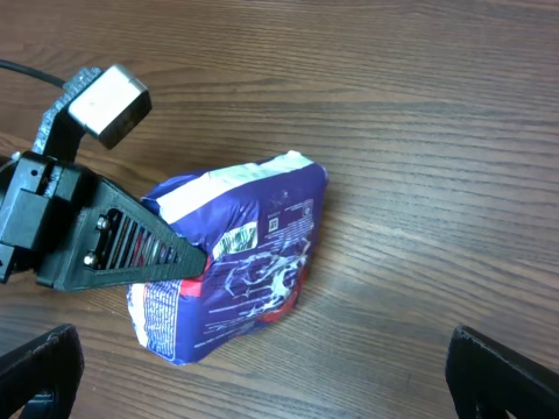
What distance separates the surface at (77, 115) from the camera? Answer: 208 millimetres
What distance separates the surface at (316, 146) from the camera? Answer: 367 millimetres
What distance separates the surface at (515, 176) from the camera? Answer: 320 millimetres
